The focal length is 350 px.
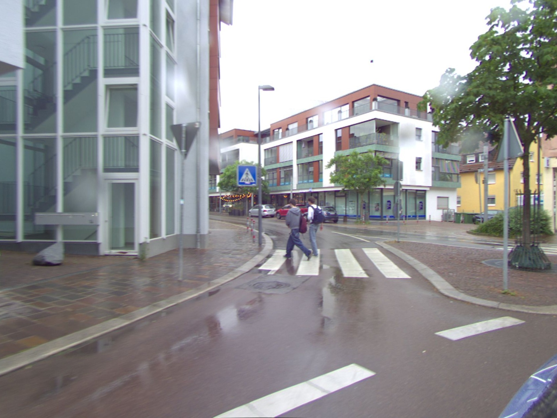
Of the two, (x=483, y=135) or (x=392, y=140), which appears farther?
(x=392, y=140)

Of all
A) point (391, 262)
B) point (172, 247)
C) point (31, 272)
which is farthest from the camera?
point (172, 247)

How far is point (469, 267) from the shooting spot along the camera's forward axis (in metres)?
8.13

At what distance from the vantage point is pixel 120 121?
35.8 feet

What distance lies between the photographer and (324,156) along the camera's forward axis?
37819 millimetres

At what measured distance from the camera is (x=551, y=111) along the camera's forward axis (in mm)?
7880

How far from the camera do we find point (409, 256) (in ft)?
32.2

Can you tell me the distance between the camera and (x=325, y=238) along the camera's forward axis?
51.0ft

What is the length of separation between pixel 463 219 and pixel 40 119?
1560 inches

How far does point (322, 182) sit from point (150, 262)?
98.8ft

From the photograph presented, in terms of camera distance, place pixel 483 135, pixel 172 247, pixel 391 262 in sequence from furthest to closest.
pixel 172 247 → pixel 391 262 → pixel 483 135

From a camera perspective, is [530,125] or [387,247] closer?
[530,125]

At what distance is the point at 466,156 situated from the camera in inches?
1903

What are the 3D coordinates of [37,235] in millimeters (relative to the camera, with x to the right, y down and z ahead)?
(-8608, 920, 11987)

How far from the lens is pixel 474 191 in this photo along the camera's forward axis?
154ft

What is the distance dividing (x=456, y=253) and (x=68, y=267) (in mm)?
10420

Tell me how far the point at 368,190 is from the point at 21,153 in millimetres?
29538

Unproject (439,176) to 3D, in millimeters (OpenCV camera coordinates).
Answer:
(17078, -3330, 37350)

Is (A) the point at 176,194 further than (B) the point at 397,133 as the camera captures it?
No

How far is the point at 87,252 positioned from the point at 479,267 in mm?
10163

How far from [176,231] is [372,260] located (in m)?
6.71

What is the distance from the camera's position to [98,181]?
31.2ft

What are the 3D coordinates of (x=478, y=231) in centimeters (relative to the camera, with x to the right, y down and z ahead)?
(1020, 112, 1817)
